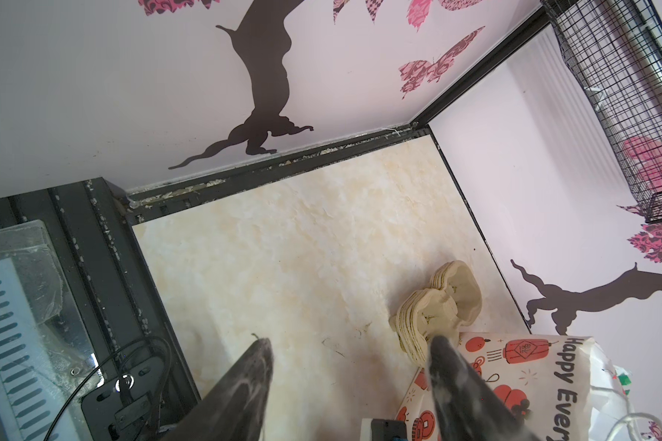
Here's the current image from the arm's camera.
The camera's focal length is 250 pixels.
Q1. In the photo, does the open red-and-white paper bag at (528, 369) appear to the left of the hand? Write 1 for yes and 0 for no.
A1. 0

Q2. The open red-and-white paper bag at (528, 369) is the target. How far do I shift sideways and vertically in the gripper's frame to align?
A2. Move 23.7 centimetres to the right and 23.0 centimetres down.

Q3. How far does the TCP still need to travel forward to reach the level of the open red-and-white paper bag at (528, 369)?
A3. Looks like 13.9 centimetres.

